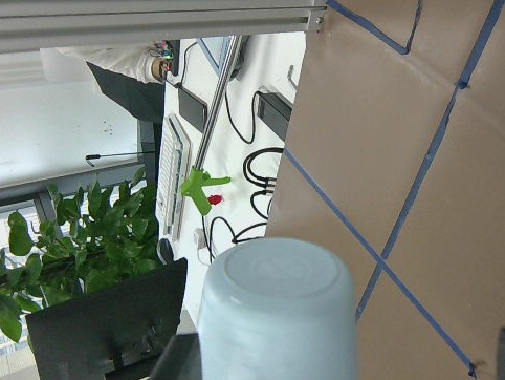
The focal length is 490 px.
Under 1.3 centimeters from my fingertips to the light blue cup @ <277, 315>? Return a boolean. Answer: False
